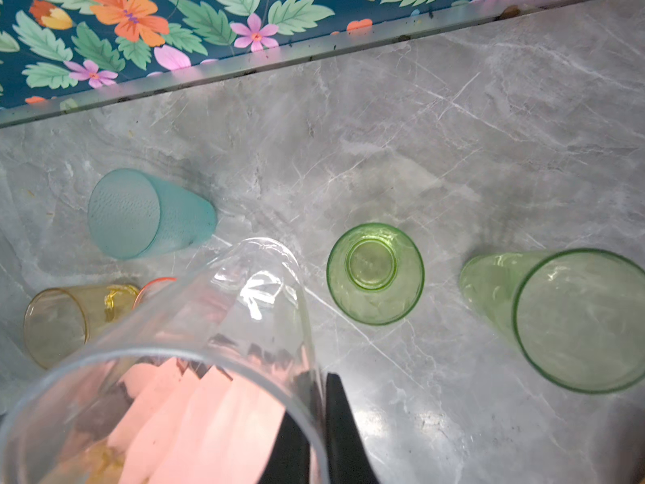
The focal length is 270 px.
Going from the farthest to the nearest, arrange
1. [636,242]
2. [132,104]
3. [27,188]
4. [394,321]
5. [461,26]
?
[27,188] > [132,104] > [461,26] > [636,242] > [394,321]

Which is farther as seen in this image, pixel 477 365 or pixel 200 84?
pixel 200 84

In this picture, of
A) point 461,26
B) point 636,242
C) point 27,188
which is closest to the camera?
point 636,242

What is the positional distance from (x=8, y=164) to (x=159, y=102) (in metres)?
0.270

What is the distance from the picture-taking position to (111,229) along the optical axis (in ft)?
0.814

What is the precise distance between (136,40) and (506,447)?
0.623 metres

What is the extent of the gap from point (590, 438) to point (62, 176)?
0.731 m

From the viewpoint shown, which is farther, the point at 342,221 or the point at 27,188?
the point at 27,188

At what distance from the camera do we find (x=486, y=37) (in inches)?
12.09

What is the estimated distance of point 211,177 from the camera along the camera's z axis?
0.356 m

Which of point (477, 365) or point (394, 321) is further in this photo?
point (477, 365)

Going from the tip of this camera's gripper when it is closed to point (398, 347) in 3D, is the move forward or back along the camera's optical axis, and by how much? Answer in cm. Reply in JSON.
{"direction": "forward", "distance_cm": 23.0}

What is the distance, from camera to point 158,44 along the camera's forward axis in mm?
334

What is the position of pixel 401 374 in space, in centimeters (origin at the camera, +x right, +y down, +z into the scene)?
(9.1, 14.4, 32.6)

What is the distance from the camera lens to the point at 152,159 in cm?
36.7

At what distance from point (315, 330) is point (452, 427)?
0.183 meters

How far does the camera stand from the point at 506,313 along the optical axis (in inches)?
7.47

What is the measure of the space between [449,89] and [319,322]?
0.298m

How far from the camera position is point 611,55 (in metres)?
0.291

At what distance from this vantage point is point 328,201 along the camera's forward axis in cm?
33.5

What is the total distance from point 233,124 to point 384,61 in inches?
7.91

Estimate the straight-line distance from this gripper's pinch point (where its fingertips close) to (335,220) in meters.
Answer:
0.250

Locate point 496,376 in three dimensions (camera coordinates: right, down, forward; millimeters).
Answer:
(192, 139, 312)

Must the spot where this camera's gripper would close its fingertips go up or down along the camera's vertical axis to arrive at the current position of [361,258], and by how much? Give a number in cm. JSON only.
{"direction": "up", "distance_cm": 3.0}

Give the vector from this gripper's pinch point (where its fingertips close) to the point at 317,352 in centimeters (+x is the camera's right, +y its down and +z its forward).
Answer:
(-0.3, 7.9, 24.3)

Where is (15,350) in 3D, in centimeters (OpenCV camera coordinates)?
(-46.6, 15.3, 40.2)

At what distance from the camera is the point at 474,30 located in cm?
30.8
